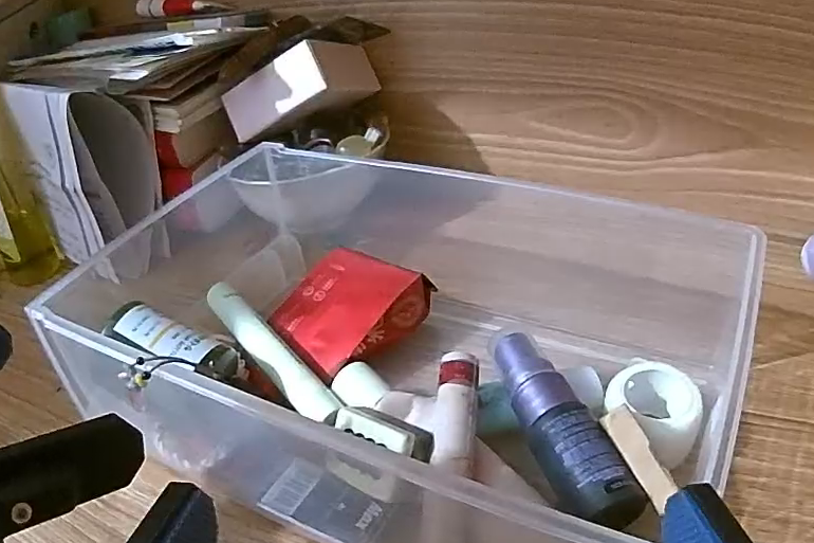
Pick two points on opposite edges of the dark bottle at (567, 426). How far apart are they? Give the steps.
True size ≈ 2.5 cm
Edge pixels: (531, 450), (590, 412)
Apparent size = √((590 - 531)² + (450 - 412)²) = 70 px
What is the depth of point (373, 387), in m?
0.260
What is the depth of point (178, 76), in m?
0.347
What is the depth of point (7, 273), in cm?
40.4
